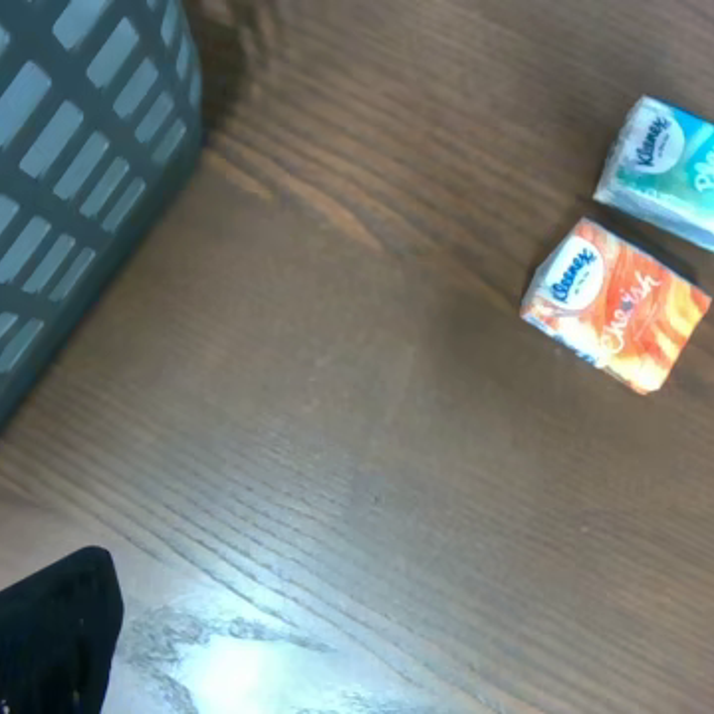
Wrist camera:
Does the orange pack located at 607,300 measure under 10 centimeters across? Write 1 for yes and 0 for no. 1
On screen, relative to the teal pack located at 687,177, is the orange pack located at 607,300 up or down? Down.
